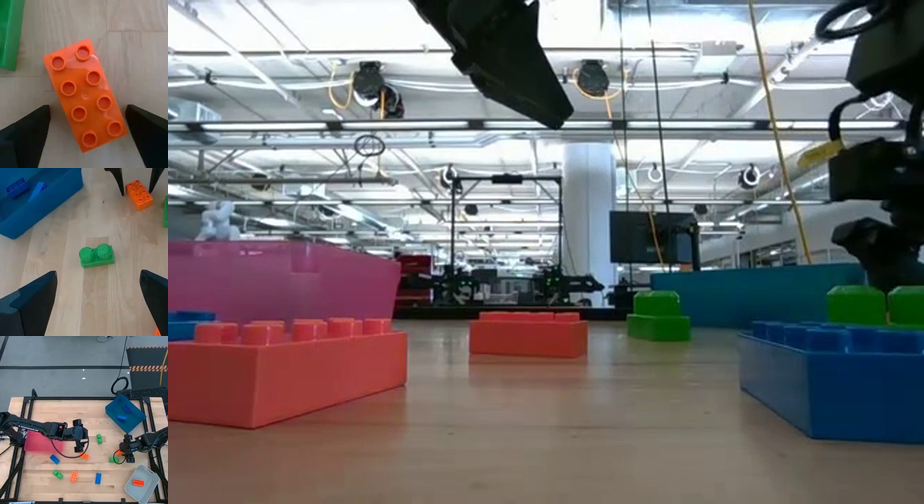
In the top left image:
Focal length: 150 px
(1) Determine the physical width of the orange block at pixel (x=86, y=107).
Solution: Approximately 29 mm.
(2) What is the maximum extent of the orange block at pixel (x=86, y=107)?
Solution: Approximately 58 mm.
